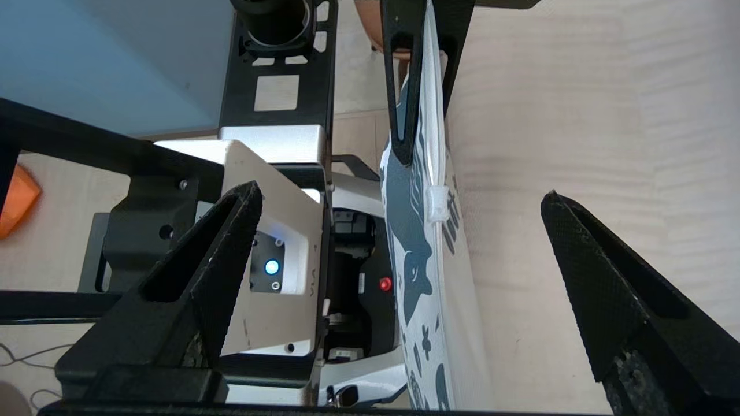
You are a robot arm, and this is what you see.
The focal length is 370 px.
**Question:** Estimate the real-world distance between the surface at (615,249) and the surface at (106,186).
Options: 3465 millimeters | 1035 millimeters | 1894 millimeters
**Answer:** 1894 millimeters

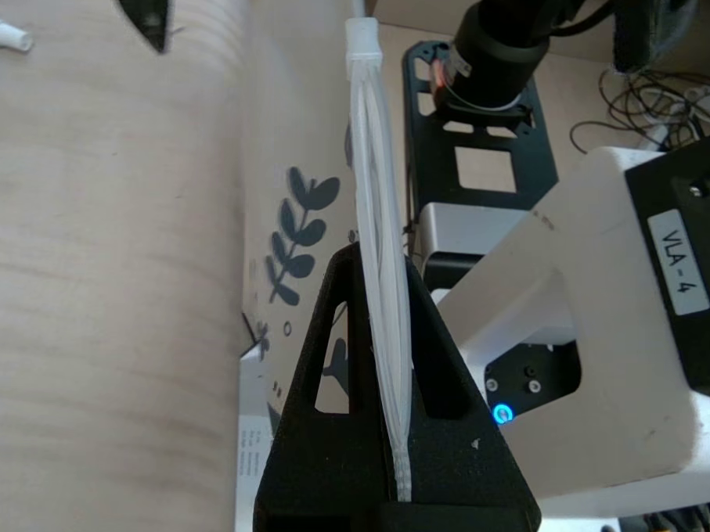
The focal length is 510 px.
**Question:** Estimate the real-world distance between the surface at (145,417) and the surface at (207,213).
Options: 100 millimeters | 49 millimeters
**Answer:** 100 millimeters

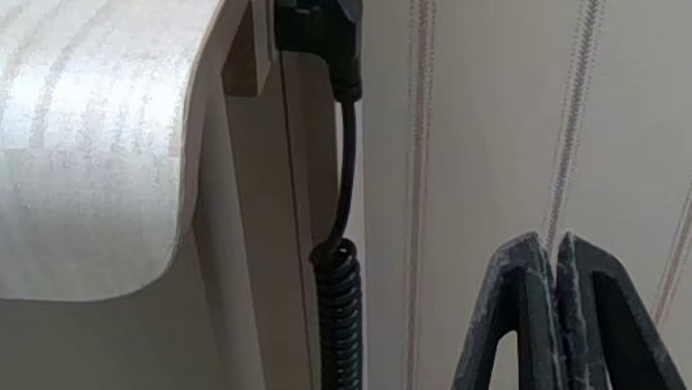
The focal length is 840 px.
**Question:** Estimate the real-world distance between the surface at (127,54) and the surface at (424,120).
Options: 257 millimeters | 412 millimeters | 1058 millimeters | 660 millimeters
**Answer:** 412 millimeters

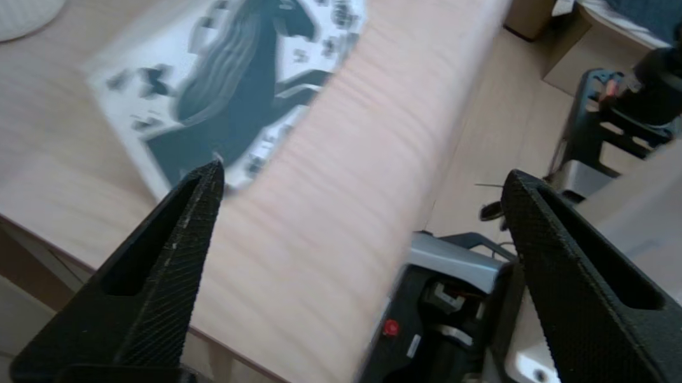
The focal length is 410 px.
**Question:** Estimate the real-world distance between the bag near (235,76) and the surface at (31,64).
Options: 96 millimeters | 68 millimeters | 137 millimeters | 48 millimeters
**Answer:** 137 millimeters

